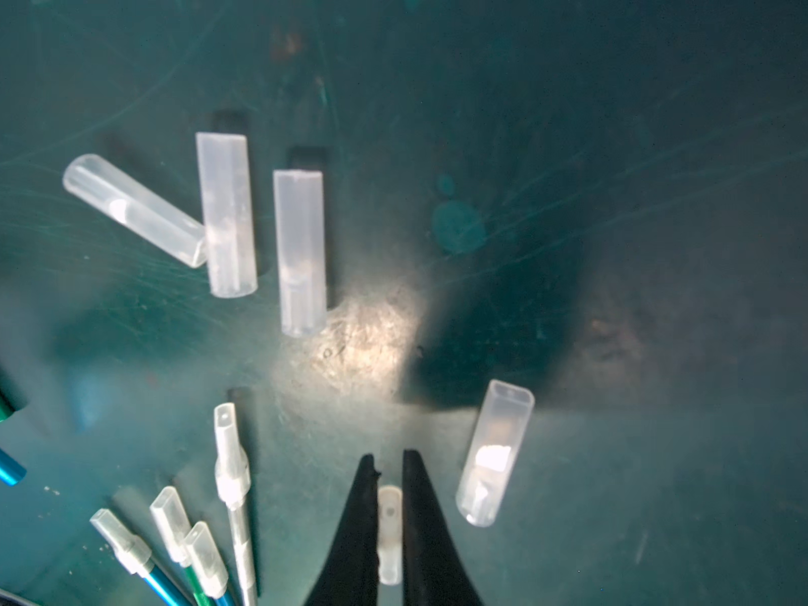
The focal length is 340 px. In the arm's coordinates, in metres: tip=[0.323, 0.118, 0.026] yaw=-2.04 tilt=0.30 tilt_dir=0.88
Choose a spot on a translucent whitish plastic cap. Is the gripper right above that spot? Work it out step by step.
Translucent whitish plastic cap: at (390, 524)
Spot straight below the gripper: (400, 431)
Error right in the image ≈ 0.002 m
Error up in the image ≈ -0.016 m
Image right, in the arm's axes = (cos(yaw), sin(yaw)) = (cos(-2.04), sin(-2.04)) = (-0.452, -0.892)
Image up, in the arm's axes = (-sin(yaw), cos(yaw)) = (0.892, -0.452)
Move = error right × image right + error up × image up = 0.002 × (-0.452, -0.892) + (-0.016) × (0.892, -0.452) = (-0.015, 0.005) m
New position = tip + move = (0.323, 0.118) + (-0.015, 0.005) = (0.308, 0.123) m
Length of the move = √((-0.015)² + 0.005²) = 0.016 m
Lined up (within 0.02 m)? 0.016 < 0.02, so yes
